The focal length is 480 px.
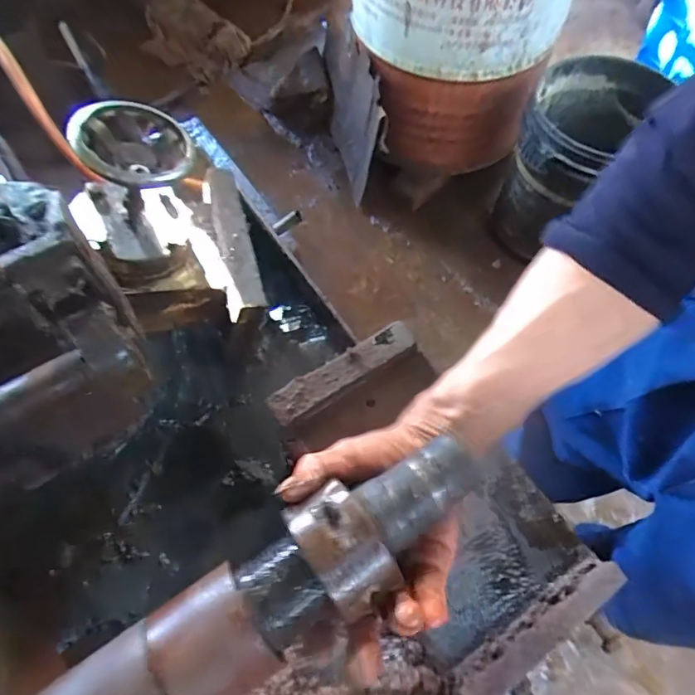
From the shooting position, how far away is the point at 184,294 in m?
0.632

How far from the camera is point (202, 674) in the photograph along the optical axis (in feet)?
0.771

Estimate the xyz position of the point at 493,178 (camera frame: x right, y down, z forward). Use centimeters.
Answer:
(48.2, -55.5, 159.3)

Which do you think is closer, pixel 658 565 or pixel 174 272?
pixel 658 565

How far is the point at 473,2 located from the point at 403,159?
416 mm

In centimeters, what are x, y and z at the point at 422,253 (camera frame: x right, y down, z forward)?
(21.9, -27.5, 141.4)

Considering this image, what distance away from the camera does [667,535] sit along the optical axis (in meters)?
0.485

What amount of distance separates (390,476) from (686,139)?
25.3 cm

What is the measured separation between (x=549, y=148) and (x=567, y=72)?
0.285 meters

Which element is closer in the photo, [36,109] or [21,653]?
[21,653]

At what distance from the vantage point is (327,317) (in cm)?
76.6

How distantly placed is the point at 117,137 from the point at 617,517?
118.1 centimetres

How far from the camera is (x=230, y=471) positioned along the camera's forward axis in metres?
0.655

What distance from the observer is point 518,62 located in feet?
4.031

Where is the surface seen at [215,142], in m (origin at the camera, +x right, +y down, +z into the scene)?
(-0.350, -0.543, 1.280)

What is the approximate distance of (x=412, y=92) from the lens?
3.957 feet

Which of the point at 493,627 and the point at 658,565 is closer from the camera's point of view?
the point at 493,627

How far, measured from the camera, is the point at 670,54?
123.9 centimetres

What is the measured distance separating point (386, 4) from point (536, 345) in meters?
1.142

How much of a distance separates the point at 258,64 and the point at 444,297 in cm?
117.9

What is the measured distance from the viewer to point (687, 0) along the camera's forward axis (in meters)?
1.154

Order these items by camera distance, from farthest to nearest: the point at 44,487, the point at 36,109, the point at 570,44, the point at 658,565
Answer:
the point at 570,44, the point at 36,109, the point at 44,487, the point at 658,565

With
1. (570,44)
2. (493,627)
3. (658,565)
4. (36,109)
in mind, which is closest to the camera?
(493,627)
